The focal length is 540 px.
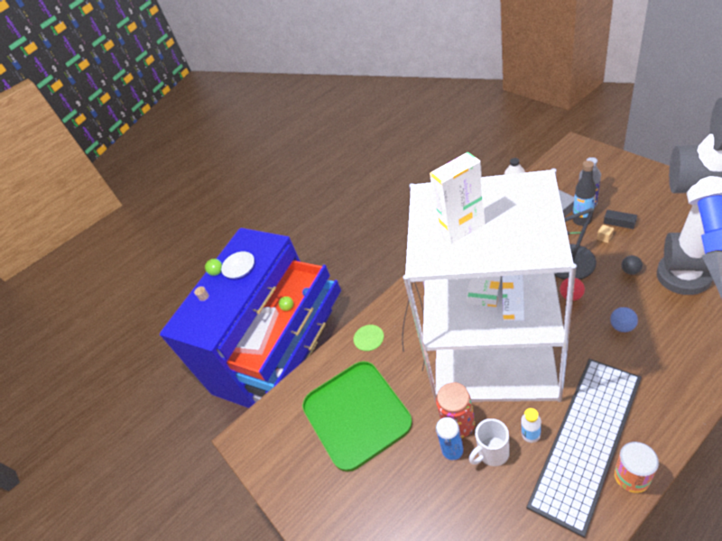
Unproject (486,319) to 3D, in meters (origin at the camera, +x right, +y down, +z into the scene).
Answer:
(0.297, 0.116, 1.278)

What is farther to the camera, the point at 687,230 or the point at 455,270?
the point at 687,230

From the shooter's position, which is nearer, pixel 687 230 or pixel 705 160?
pixel 705 160

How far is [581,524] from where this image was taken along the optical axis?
3.872 feet

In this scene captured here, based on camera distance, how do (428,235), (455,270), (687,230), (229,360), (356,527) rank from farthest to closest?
(229,360) → (687,230) → (356,527) → (428,235) → (455,270)

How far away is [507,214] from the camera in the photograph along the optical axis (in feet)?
3.721

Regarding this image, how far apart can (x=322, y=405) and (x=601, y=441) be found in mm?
723

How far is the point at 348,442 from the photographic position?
144.0 cm

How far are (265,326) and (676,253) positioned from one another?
1516mm

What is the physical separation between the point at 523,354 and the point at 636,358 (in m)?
0.284

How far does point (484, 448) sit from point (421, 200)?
594mm

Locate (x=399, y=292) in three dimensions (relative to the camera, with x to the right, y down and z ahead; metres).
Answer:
(0.124, 0.071, 1.744)

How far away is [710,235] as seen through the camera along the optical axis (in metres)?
1.160

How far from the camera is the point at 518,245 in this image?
1071 millimetres

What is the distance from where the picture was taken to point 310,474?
4.619 feet

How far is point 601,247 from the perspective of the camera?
168.4 centimetres

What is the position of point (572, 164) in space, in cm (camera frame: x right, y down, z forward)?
(76.6, -38.4, 195.9)

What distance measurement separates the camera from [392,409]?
4.838 feet

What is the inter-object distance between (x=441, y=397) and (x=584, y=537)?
1.376 ft

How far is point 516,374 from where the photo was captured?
4.750 feet

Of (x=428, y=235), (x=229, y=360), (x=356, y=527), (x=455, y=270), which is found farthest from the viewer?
(x=229, y=360)

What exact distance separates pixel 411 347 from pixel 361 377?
6.80 inches
